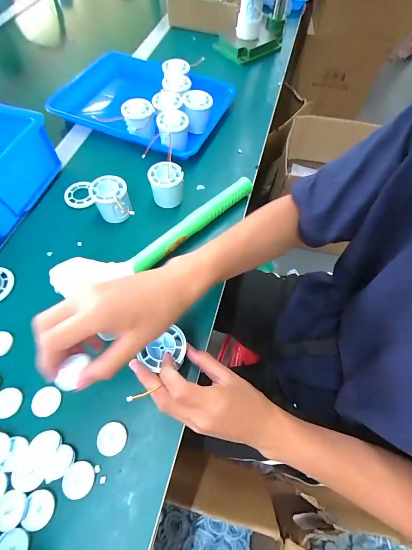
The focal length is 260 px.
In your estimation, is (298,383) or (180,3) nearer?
(298,383)

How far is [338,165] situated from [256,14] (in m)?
0.560

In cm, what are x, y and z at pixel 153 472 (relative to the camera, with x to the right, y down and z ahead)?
(-5.7, 21.4, 28.0)

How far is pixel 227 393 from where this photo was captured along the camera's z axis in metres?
0.265

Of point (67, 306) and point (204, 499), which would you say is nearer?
point (67, 306)

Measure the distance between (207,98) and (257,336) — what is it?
523 millimetres

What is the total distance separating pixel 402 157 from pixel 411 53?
2634 millimetres

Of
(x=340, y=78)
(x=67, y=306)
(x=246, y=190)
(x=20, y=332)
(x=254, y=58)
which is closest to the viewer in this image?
(x=67, y=306)

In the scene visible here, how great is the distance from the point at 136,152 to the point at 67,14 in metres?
1.116

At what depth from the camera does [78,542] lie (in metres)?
0.253

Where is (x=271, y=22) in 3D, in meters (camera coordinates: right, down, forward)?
(0.166, -0.638, 0.652)

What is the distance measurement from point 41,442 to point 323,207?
16.42 inches

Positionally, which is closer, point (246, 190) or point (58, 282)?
point (58, 282)

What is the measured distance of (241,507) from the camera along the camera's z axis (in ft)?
1.714

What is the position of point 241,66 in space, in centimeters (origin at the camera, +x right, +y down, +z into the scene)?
(8.9, -52.2, 64.7)

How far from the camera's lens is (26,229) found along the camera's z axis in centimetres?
41.4

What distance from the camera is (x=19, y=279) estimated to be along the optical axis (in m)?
0.379

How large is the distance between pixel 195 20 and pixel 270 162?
25.23 inches

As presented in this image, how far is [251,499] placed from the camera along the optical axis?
21.22 inches

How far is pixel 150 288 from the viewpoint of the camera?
0.235 meters

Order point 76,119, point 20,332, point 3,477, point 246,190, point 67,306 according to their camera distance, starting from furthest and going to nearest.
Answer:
point 76,119, point 246,190, point 20,332, point 3,477, point 67,306

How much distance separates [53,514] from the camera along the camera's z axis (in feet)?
0.854

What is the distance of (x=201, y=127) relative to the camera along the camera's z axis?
51.6 cm
